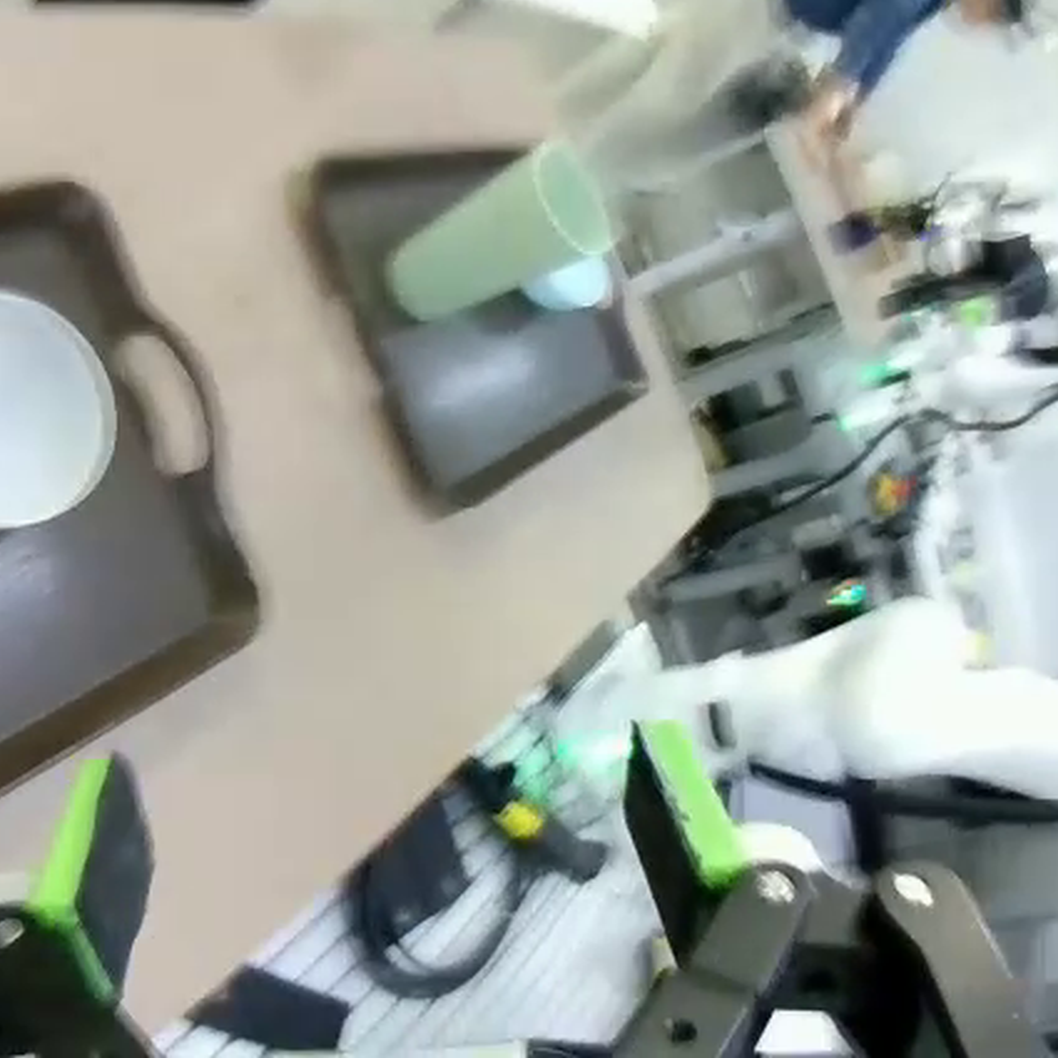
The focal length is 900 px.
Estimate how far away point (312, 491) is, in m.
0.590
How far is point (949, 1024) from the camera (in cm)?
7.2
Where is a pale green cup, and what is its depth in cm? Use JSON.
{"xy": [536, 217], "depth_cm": 59.6}
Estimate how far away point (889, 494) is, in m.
2.382
